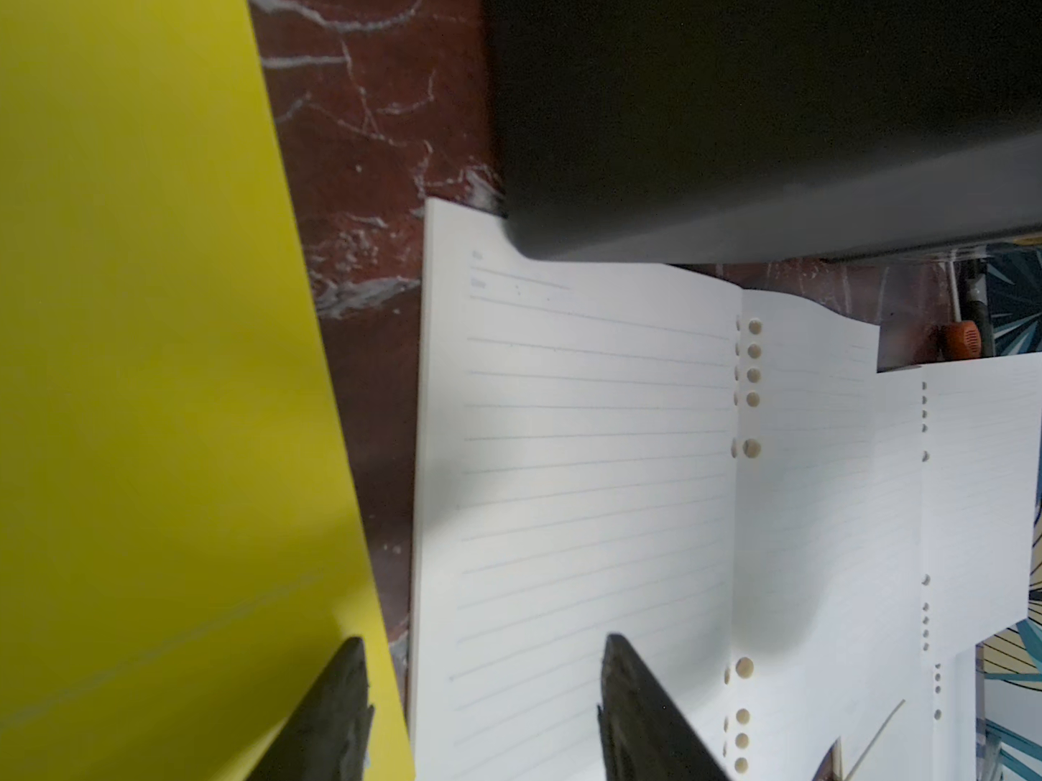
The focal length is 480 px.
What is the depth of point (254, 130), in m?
0.10
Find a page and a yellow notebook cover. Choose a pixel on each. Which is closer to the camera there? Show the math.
Page: pixel (980, 396), depth ≈ 36.4 cm
Yellow notebook cover: pixel (84, 585), depth ≈ 7.9 cm
Comparison: 7.9 < 36.4
Closer to the camera: yellow notebook cover
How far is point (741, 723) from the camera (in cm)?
20.4
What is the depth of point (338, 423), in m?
0.11
